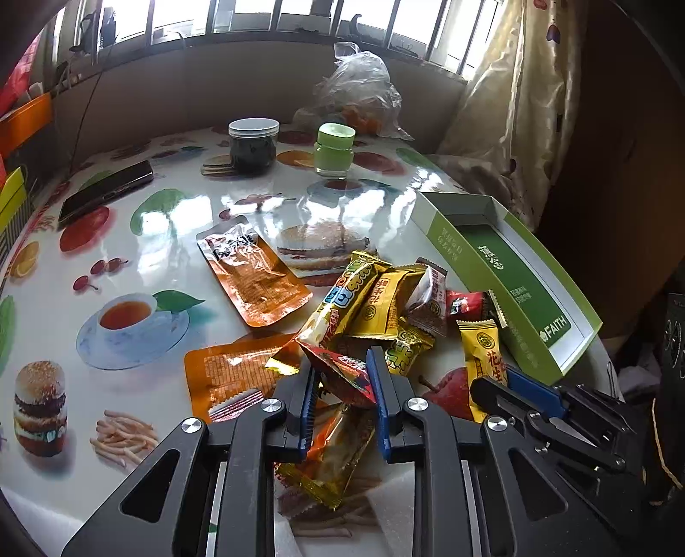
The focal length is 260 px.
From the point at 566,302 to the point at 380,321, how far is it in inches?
10.47

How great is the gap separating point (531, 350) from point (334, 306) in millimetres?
167

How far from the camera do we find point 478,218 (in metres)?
0.34

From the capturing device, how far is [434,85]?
549 millimetres

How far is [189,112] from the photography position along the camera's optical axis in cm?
40.0

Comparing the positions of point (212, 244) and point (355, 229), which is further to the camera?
point (355, 229)

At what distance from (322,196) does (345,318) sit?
18.2cm

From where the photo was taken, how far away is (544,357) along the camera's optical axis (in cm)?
15.9

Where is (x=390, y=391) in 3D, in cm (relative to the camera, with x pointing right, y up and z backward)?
(1.7, -3.6, -8.6)

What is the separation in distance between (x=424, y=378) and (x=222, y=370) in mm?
135

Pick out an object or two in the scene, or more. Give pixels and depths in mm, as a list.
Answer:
- red snack packet (342, 372): 104 mm
- tabletop (179, 231): 220 mm

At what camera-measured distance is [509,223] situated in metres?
0.31

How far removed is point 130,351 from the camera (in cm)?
13.9

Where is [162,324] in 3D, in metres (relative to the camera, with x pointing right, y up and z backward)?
(-0.129, -0.027, -0.159)

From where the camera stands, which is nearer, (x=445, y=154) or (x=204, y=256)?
(x=204, y=256)

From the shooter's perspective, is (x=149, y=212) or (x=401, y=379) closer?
(x=401, y=379)

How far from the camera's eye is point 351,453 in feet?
0.38

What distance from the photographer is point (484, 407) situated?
0.415 ft
